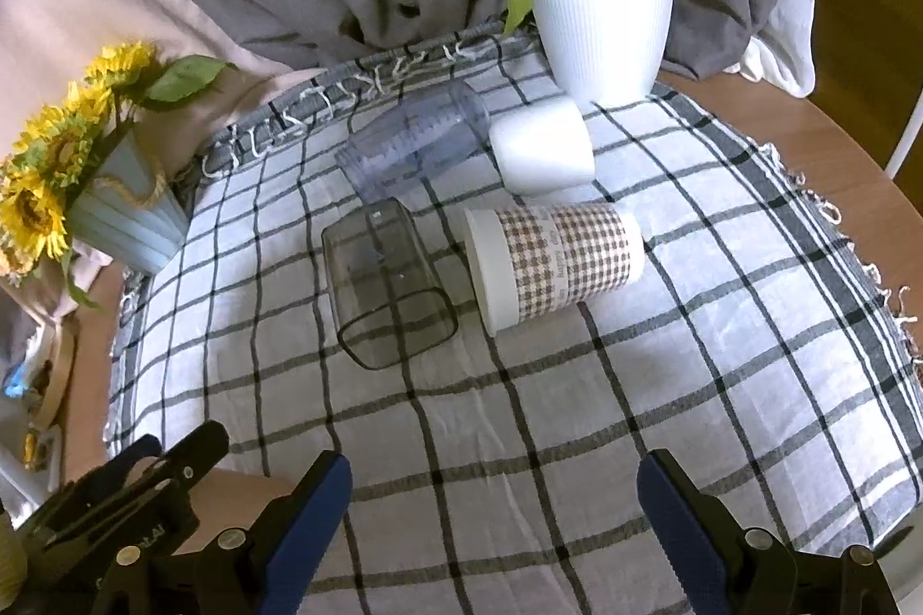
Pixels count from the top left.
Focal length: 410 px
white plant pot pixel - (604, 27)
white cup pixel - (540, 146)
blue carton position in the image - not in the image
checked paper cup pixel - (554, 262)
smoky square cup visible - 1
